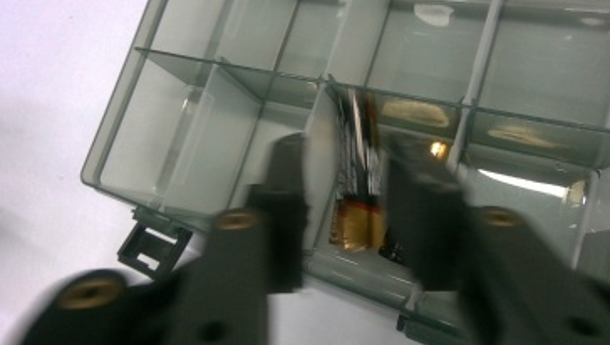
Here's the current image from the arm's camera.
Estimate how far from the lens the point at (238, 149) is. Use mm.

Approximately 174mm

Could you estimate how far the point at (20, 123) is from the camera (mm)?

Approximately 256mm

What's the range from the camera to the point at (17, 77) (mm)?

Approximately 269mm

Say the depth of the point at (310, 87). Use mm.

Approximately 135mm

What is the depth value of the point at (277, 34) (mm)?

Approximately 178mm

